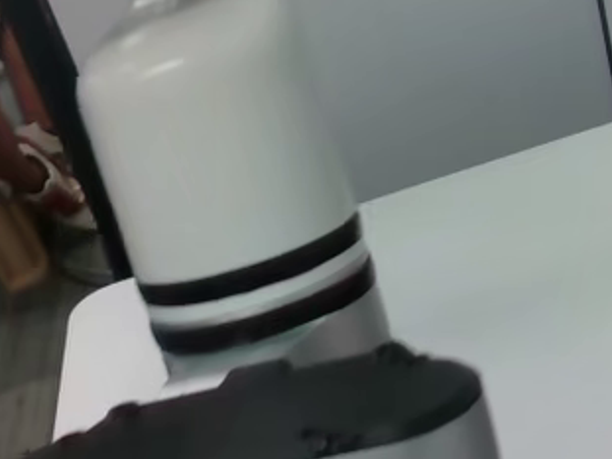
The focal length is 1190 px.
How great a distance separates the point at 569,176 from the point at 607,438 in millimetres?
249

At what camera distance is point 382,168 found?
3.003 feet

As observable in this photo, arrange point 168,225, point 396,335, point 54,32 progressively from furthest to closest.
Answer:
point 54,32 → point 396,335 → point 168,225

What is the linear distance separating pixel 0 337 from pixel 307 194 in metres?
2.044

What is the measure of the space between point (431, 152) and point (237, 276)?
604 mm

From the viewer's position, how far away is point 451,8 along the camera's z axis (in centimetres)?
85.6

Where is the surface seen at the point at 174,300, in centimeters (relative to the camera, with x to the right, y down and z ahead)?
(-3.5, 1.9, 32.9)

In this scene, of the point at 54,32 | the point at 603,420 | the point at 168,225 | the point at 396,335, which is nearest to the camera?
the point at 168,225

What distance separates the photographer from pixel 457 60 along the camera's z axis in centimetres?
87.6

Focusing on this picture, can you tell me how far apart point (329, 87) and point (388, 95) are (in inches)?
1.76

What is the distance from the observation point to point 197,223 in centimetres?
32.1

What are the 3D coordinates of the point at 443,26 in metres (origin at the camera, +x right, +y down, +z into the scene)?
(0.100, -0.149, 0.863)

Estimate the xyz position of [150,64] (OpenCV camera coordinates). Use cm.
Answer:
(-4.0, -4.3, 31.5)

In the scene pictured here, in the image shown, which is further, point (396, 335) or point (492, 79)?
point (492, 79)

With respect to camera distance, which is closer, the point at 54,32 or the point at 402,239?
the point at 402,239

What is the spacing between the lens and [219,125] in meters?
0.315

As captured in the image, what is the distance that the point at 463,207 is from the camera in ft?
2.496

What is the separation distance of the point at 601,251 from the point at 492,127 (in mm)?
250

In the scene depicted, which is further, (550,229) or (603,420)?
(550,229)

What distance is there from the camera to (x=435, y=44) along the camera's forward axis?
34.21 inches

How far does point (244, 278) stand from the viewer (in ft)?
1.055

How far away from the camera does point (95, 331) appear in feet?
2.531
